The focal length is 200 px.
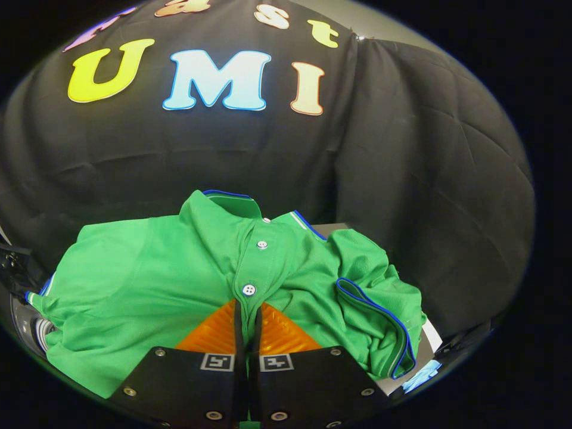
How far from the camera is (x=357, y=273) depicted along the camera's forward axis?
0.180m

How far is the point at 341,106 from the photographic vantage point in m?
0.712

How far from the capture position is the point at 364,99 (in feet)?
2.157

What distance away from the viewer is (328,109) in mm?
708

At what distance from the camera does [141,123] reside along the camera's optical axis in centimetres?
43.5

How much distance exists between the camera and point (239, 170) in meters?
0.708

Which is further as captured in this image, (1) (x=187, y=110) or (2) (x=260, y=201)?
(2) (x=260, y=201)

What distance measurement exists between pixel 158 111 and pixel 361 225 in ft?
3.009

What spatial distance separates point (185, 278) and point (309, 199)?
836 mm

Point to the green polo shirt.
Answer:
(148, 286)

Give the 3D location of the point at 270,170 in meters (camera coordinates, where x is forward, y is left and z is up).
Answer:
(0.768, 0.057, 0.203)

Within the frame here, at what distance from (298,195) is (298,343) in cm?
84.4

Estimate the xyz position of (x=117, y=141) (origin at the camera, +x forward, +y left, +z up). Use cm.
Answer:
(41.5, 53.4, 29.3)

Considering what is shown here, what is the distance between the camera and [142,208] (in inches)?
23.28

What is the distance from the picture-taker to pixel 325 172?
874 mm

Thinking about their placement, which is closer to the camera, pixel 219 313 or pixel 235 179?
pixel 219 313

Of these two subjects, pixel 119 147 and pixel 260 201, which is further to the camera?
pixel 260 201

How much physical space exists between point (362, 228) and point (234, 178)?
1.903 ft
